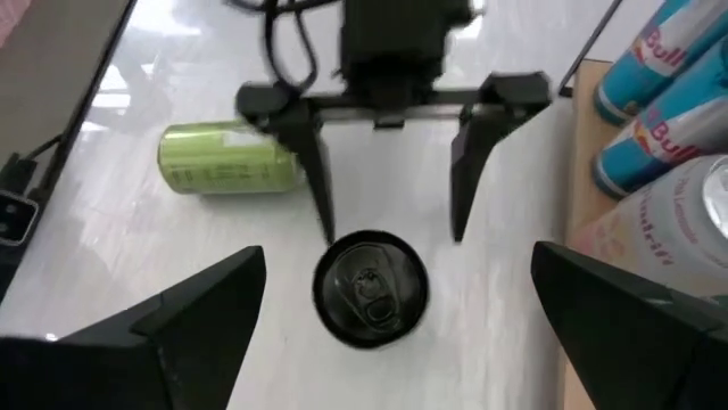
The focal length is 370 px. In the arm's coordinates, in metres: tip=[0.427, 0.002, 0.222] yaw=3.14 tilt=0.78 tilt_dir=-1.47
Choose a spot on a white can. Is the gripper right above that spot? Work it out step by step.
White can: at (661, 235)
Spot straight below the gripper: (398, 303)
Gap right in the picture ≈ 0.131 m
Gap up in the picture ≈ 0.032 m
Picture right, in the arm's axes = (cos(yaw), sin(yaw)) = (cos(3.14), sin(3.14)) = (-1.000, 0.002)
Picture up, in the arm's axes = (-sin(yaw), cos(yaw)) = (-0.002, -1.000)
Move = gap right × picture right + gap up × picture up = 0.131 × (-1.000, 0.002) + 0.032 × (-0.002, -1.000) = (-0.131, -0.032) m
Goal = tip + move = (0.427, 0.002) + (-0.131, -0.032) = (0.296, -0.030) m
Distance to move = √((-0.131)² + (-0.032)²) = 0.135 m
Lined up (within 0.02 m)? 0.135 ≥ 0.02, so no
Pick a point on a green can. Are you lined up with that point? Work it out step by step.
Green can: at (218, 158)
Spot straight below the gripper: (398, 303)
Gap right in the picture ≈ -0.146 m
Gap up in the picture ≈ 0.134 m
Picture right, in the arm's axes = (cos(yaw), sin(yaw)) = (cos(3.14), sin(3.14)) = (-1.000, 0.002)
Picture up, in the arm's axes = (-sin(yaw), cos(yaw)) = (-0.002, -1.000)
Move = gap right × picture right + gap up × picture up = -0.146 × (-1.000, 0.002) + 0.134 × (-0.002, -1.000) = (0.146, -0.134) m
Goal = tip + move = (0.427, 0.002) + (0.146, -0.134) = (0.573, -0.132) m
Distance to move = √(0.146² + (-0.134)²) = 0.198 m
Lined up (within 0.02 m)? 0.198 ≥ 0.02, so no
